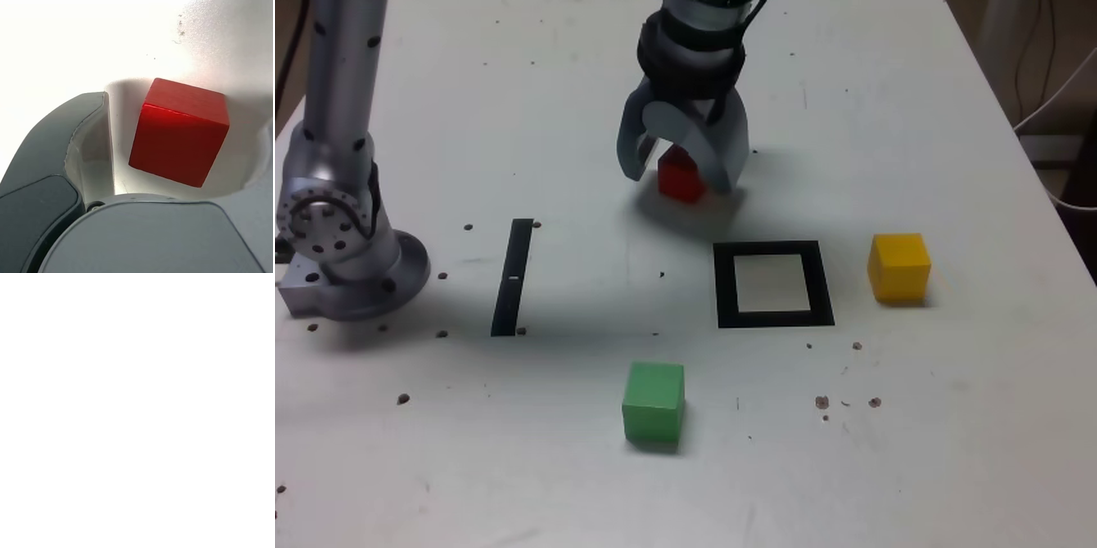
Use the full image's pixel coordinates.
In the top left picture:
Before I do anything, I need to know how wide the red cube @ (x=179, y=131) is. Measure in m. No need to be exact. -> Looks like 0.04 metres.
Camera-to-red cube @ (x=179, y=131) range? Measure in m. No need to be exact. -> It's roughly 0.12 metres from the lens.
